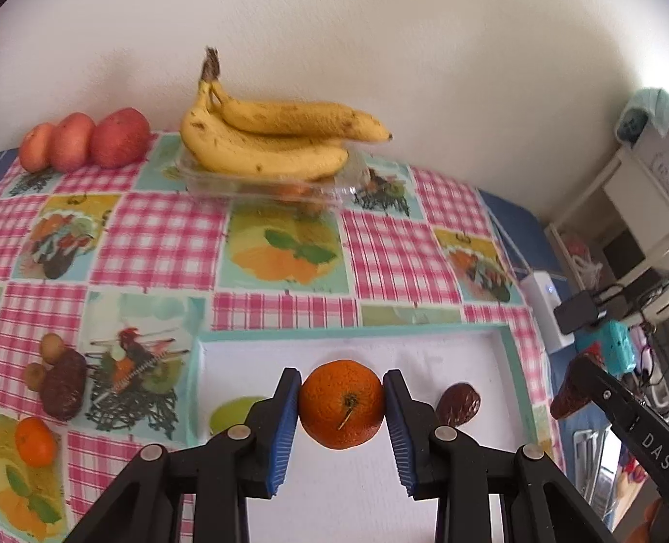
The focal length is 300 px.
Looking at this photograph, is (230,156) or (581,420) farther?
(581,420)

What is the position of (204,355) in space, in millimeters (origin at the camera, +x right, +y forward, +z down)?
(-95, 196, 60)

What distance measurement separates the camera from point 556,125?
360mm

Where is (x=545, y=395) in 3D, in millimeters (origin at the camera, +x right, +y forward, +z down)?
(258, 273, 145)

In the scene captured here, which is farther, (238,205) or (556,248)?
(556,248)

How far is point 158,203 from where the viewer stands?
265mm

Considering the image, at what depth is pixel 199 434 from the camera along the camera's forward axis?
15.9cm

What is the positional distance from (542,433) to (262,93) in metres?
0.536

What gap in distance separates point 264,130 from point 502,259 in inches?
13.89

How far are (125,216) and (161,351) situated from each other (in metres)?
0.149

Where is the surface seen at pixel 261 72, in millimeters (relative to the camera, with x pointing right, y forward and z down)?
(-90, 302, -249)

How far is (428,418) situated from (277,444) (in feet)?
0.145

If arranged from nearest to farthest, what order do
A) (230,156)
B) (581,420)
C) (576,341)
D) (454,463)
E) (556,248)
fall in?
(454,463)
(230,156)
(581,420)
(576,341)
(556,248)

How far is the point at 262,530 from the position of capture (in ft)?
0.458

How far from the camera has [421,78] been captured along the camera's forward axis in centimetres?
32.3

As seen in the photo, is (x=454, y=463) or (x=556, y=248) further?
(x=556, y=248)

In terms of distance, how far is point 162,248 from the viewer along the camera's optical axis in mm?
234

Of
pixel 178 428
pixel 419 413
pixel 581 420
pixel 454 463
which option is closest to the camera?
pixel 454 463

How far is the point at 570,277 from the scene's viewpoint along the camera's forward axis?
1.466 feet

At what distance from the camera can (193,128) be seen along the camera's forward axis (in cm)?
22.0

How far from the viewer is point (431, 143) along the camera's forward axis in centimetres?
40.6

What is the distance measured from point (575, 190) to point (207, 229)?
2.283ft

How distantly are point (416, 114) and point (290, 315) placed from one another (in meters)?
0.327
